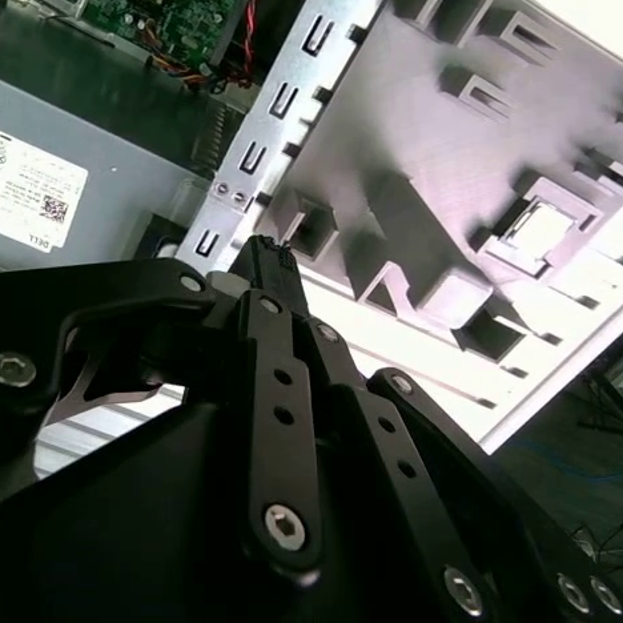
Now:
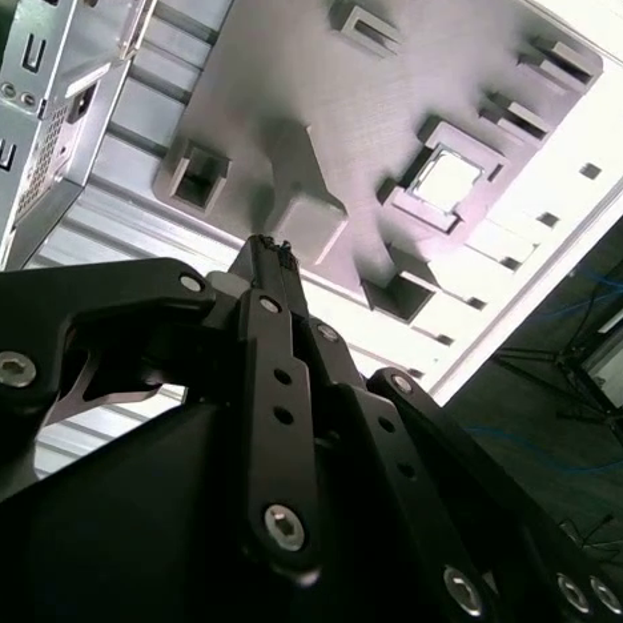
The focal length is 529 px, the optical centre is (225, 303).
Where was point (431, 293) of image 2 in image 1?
[522, 335]
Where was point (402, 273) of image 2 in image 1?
[496, 317]
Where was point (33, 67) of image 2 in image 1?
[250, 169]
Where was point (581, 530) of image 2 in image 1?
[597, 536]
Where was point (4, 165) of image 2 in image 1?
[203, 252]
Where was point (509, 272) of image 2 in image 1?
[587, 311]
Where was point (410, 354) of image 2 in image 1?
[488, 388]
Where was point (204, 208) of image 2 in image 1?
[313, 257]
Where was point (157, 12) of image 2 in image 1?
hidden
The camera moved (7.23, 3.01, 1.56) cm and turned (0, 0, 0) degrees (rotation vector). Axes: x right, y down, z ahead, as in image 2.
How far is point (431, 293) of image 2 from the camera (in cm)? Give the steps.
Same point in image 1: (522, 335)
Lens distortion: small
Corrected for the turn = (522, 335) rotated by (0, 0, 0) degrees = (522, 335)
Parallax in x = 522 − 431 = 91 px
Pixels from centre = 522 − 225 = 297 px
Depth = (focal length × move right − pixels from centre × move ahead) / parallax = (529 × 7.23 − 297 × 1.56) / 91 = (3824.67 − 463.32) / 91 = 3361.35 / 91 = 36.9 cm
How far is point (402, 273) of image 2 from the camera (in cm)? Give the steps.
Same point in image 1: (496, 317)
Lens distortion: small
Corrected for the turn = (496, 317) rotated by (0, 0, 0) degrees = (496, 317)
Parallax in x = 496 − 402 = 94 px
Pixels from centre = 496 − 225 = 271 px
Depth = (focal length × move right − pixels from centre × move ahead) / parallax = (529 × 7.23 − 271 × 1.56) / 94 = (3824.67 − 422.76) / 94 = 3401.91 / 94 = 36.2 cm
